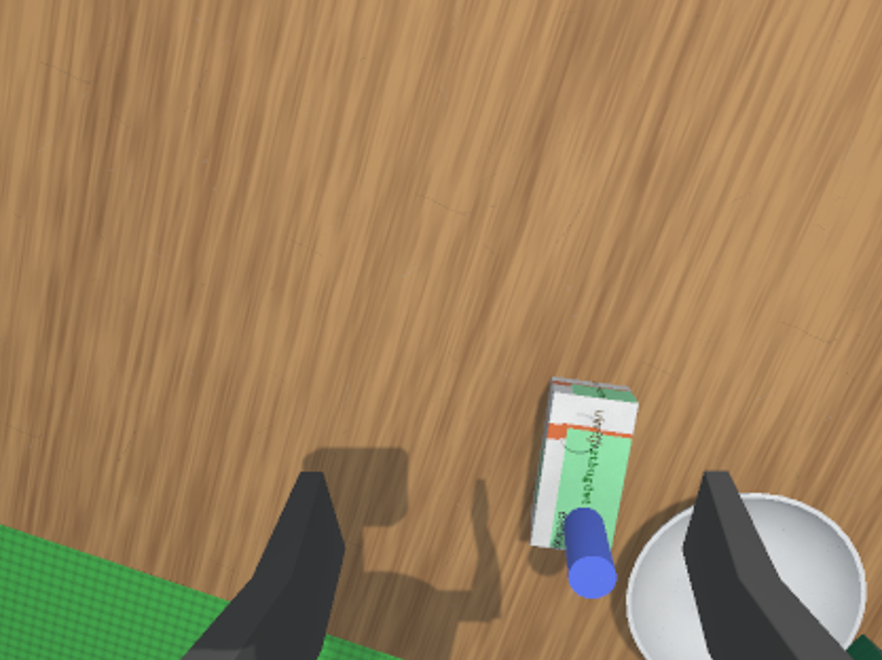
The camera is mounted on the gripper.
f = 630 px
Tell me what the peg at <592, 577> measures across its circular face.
0.9 inches

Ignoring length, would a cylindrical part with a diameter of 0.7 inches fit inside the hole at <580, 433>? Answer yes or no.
Yes

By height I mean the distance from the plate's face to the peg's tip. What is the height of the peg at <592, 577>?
2.3 inches

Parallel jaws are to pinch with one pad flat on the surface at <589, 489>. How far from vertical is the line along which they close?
0°

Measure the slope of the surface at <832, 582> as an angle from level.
47°

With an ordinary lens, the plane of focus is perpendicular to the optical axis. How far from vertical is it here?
78°

